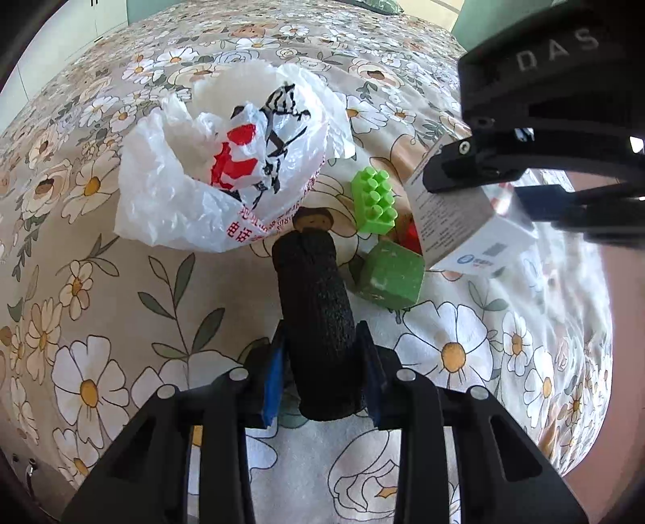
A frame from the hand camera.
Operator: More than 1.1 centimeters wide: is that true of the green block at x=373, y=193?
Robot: Yes.
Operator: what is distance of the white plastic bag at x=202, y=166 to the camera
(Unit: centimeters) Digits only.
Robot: 9.5
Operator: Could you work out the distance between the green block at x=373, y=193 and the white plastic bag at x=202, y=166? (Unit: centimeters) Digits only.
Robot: 10.2
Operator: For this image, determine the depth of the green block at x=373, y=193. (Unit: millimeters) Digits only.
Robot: 150
